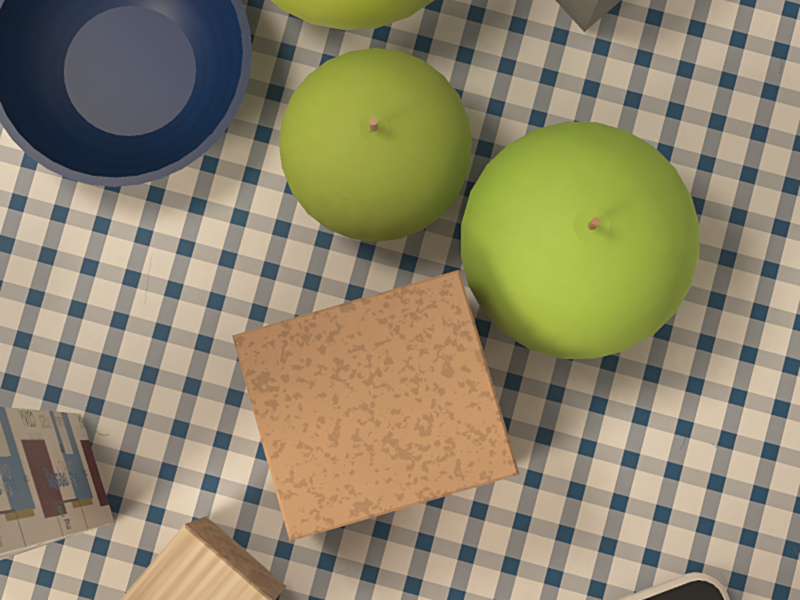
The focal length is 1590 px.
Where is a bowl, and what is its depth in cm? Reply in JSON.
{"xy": [121, 83], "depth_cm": 55.0}
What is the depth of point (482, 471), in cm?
47.5
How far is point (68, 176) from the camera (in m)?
0.52
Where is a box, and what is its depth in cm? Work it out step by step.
Pixel: (375, 405)
Endpoints: (261, 438), (489, 372)
Size in the image = √((489 − 261)² + (438 − 372)²) = 237 px
Actual size ≈ 7.1 cm
Depth = focal length × actual size ÷ size in the image = 1590 × 7.1 ÷ 237 = 47.6 cm
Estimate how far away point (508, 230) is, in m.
0.48
